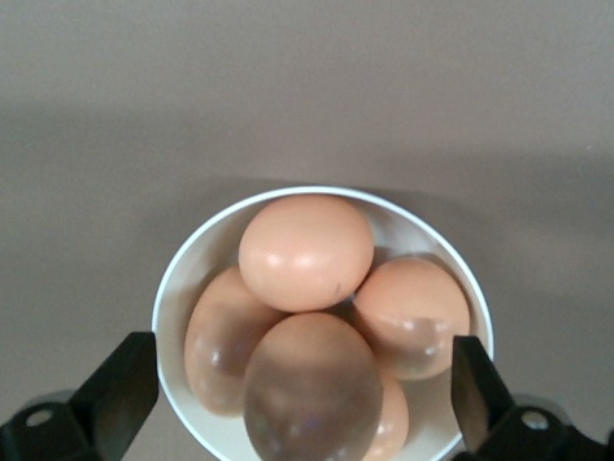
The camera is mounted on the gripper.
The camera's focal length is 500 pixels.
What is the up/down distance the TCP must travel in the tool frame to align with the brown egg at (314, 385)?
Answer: About 0.1 inches down.
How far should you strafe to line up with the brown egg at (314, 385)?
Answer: Probably 0.1 inches to the right.
